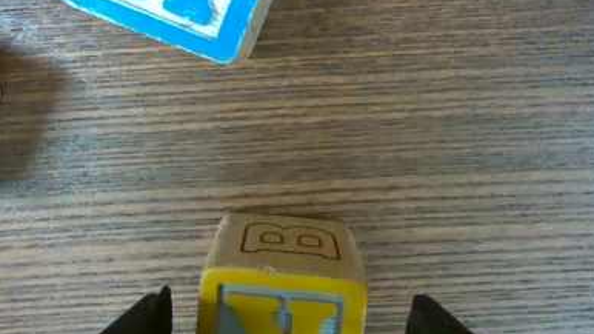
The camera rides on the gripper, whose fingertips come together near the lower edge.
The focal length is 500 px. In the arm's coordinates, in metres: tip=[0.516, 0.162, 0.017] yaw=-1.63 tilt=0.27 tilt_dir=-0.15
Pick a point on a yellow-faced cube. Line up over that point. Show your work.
Yellow-faced cube: pixel (282, 296)
Spot straight below the gripper: (288, 318)
Error right in the image ≈ 0.000 m
Error up in the image ≈ 0.008 m
Image right, in the arm's axes = (cos(yaw), sin(yaw)) = (cos(-1.63), sin(-1.63)) = (-0.059, -0.998)
Image up, in the arm's axes = (-sin(yaw), cos(yaw)) = (0.998, -0.059)
Move = error right × image right + error up × image up = 0.000 × (-0.059, -0.998) + 0.008 × (0.998, -0.059) = (0.008, 0.000) m
Target = tip + move = (0.516, 0.162) + (0.008, 0.000) = (0.524, 0.162) m
Length of the move = √(0.008² + 0.000²) = 0.008 m
Lined up before moving (within 0.02 m)? 0.008 < 0.02, so yes
